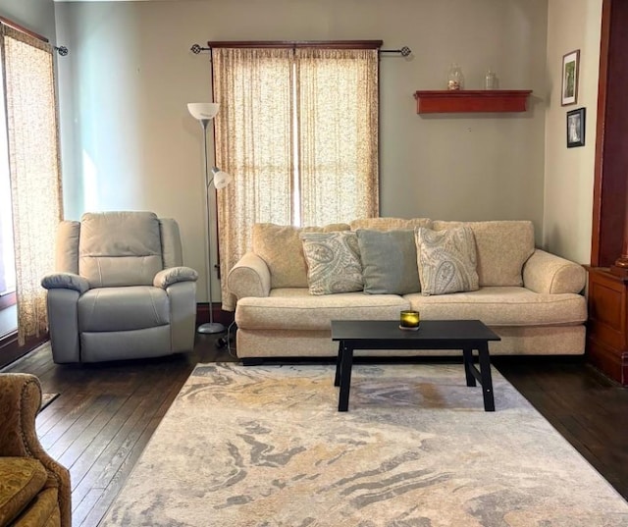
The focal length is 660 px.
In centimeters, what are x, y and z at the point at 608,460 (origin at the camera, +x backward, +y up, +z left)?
(-278, -83, -125)

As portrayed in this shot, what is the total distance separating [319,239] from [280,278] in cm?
41

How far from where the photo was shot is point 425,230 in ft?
14.8

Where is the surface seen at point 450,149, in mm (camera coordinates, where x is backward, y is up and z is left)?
(-5273, 914, -1099)

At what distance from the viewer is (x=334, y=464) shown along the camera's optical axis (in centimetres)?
274

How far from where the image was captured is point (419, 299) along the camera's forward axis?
4.15 m

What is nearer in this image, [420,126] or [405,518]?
[405,518]

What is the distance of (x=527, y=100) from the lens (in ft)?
17.0

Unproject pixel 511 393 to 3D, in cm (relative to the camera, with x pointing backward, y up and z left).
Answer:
(-364, -72, -110)

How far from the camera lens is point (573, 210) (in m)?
4.68

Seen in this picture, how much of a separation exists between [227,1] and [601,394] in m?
3.90

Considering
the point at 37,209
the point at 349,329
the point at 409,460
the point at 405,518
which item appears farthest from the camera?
the point at 37,209

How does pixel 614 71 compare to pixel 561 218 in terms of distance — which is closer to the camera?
pixel 614 71

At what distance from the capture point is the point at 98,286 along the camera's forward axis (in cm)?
461

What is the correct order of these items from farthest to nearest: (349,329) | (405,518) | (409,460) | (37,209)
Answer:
1. (37,209)
2. (349,329)
3. (409,460)
4. (405,518)

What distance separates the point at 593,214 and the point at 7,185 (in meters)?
3.93

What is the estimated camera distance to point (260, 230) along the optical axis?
481 cm

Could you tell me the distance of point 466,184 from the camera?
5305mm

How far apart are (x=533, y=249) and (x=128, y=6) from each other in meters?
3.63

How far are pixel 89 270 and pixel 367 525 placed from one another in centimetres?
307

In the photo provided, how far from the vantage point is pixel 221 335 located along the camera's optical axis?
16.8ft

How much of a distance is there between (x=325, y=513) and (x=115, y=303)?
2320 mm
